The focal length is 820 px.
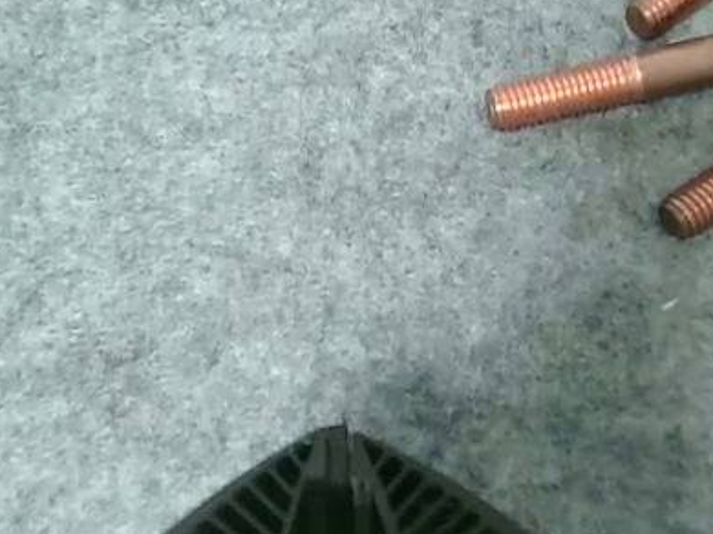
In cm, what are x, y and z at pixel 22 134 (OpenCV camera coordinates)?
(-6.8, -2.7, 17.6)

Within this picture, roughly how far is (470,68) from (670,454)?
0.285ft

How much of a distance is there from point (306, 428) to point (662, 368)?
0.068 m

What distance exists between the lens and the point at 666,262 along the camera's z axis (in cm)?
15.8

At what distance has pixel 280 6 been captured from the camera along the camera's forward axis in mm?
181

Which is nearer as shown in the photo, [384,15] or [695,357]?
[695,357]

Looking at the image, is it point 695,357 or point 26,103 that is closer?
point 695,357

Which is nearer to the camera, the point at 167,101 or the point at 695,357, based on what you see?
the point at 695,357

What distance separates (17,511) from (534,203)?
114 millimetres

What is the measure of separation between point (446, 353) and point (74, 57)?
0.330 feet

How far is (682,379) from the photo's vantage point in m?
0.151

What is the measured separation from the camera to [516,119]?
0.165 meters

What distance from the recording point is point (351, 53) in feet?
0.580

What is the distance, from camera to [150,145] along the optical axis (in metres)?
0.173

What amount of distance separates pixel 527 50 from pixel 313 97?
4.6 centimetres

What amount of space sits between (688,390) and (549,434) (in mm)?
27

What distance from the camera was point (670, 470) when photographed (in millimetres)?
147

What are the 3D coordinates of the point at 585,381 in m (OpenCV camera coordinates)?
(0.043, 0.022, 0.153)

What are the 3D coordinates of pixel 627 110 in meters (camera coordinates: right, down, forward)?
(0.056, -0.032, 0.168)

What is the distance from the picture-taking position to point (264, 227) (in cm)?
16.6

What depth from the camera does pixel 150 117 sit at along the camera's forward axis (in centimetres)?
17.5
